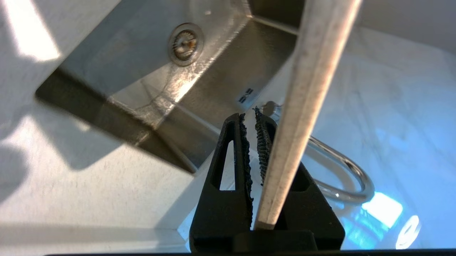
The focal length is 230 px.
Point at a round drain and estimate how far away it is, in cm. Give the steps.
Position in the image: (186, 43)
Endpoints: (179, 65), (191, 23)
Span in pixels = √((191 - 179)² + (65 - 23)²) = 44 px
True span ≈ 11.4 cm
Distance = focal length · true span / span in pixels = 230 · 11.4 / 44 = 59.6 cm
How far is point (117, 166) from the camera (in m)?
0.378
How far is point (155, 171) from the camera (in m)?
0.454
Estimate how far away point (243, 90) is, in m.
0.642
